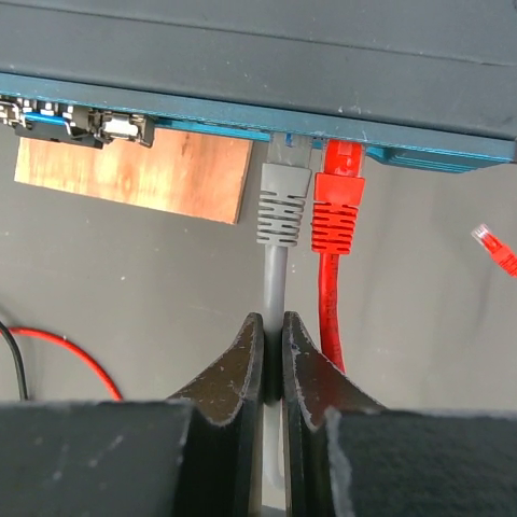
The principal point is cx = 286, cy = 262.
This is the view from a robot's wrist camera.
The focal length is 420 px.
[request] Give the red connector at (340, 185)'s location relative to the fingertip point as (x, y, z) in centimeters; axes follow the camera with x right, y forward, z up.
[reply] (1.9, -3.2, 4.1)
